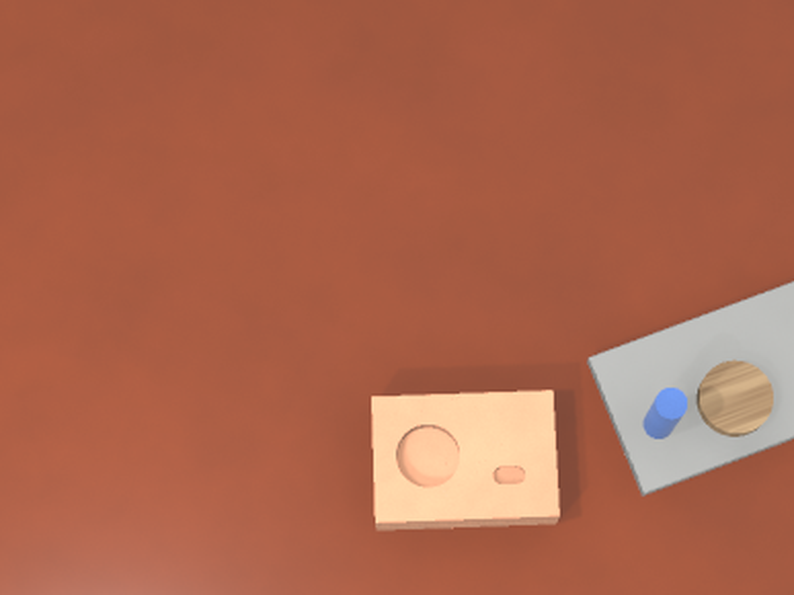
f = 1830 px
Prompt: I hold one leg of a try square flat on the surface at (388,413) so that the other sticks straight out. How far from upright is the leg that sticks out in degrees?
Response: 0

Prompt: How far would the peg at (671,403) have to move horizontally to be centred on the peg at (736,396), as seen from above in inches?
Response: 1.4

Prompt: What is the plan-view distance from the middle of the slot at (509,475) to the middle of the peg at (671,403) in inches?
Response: 2.8

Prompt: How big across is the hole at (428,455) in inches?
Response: 1.1

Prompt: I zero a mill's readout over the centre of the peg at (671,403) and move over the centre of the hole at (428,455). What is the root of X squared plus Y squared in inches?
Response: 4.1

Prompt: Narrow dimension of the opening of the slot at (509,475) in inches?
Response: 0.3

